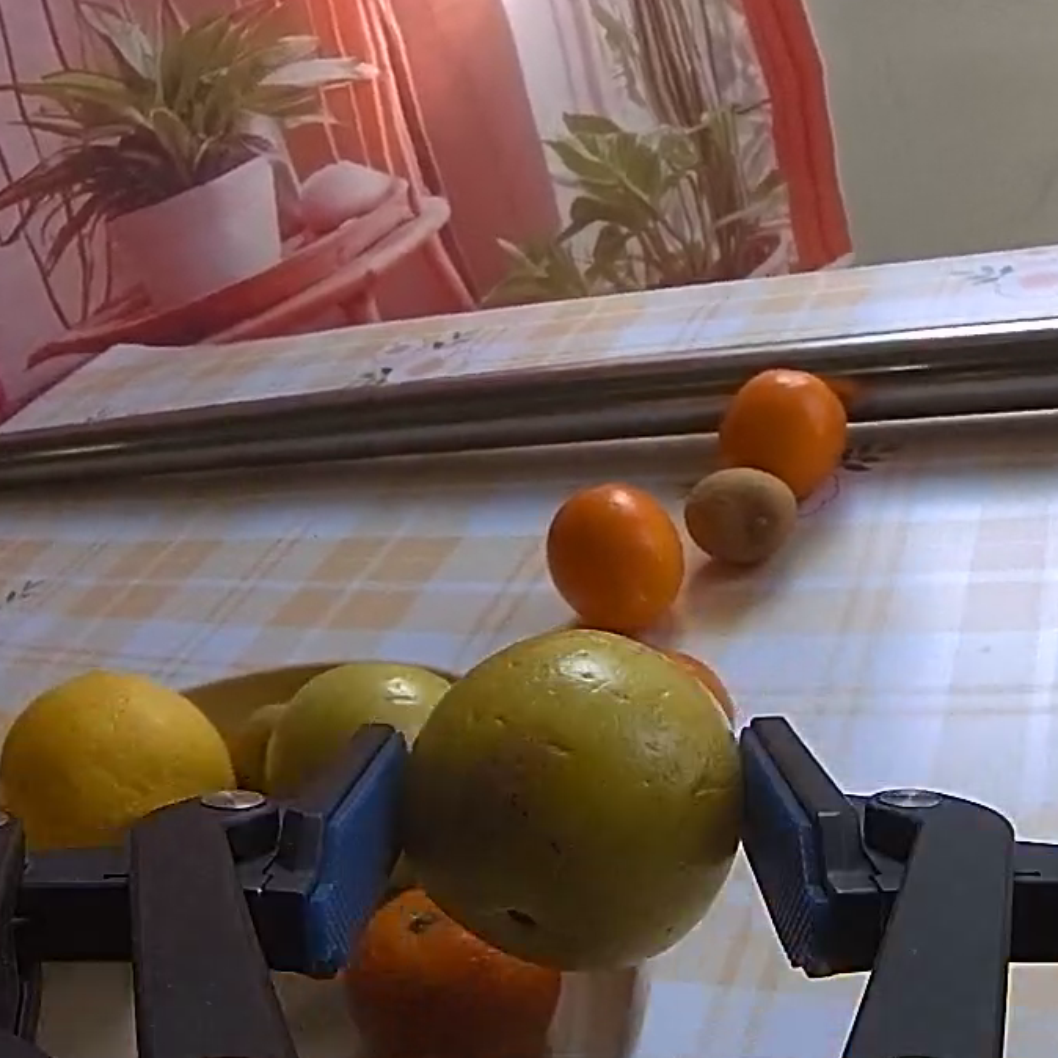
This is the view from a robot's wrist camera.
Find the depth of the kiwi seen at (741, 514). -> 30.4 centimeters.
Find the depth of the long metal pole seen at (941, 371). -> 33.5 centimeters.
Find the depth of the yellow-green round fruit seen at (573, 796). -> 11.7 centimeters.
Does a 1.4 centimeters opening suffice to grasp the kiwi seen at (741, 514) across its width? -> No.
